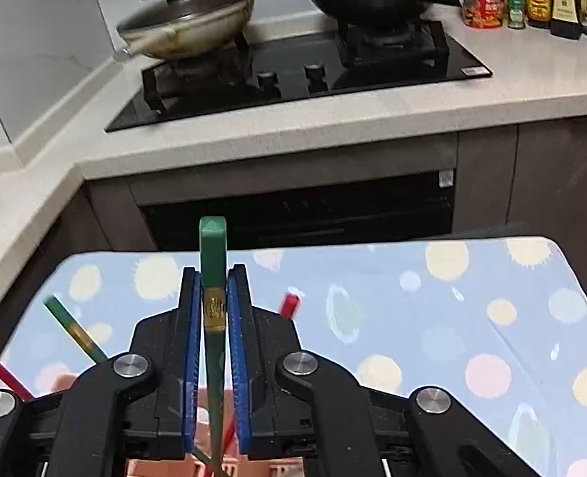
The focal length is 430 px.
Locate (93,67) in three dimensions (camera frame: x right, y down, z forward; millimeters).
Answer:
(-541, -463, 1013)

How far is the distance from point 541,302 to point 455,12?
3.046ft

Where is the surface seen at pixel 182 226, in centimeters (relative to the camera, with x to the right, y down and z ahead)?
(-21.5, -2.1, 81.5)

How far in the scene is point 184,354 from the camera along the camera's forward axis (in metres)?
0.088

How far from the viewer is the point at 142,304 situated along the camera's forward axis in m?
0.491

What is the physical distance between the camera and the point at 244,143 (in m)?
0.680

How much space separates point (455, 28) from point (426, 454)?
44.30 inches

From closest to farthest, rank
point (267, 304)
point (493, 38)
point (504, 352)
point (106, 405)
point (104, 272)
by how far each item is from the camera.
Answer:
point (106, 405), point (504, 352), point (267, 304), point (104, 272), point (493, 38)

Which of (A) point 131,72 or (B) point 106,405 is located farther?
(A) point 131,72

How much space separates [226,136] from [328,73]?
275 mm

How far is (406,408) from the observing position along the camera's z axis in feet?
0.258

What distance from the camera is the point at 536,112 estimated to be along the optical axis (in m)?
0.626

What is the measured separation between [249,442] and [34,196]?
0.704 meters

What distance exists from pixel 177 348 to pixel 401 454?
0.169 feet

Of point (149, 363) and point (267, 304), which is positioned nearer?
point (149, 363)

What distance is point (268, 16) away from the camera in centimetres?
107.6

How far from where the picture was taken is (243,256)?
0.503 meters

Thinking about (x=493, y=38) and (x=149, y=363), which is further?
(x=493, y=38)

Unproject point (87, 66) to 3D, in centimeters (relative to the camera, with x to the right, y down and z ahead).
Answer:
(-54.2, -45.4, 98.0)

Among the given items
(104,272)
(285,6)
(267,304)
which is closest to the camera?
(267,304)

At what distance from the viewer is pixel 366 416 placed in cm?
7.1

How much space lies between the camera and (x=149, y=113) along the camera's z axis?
803 millimetres

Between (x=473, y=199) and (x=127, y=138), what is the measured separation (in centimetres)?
66.5
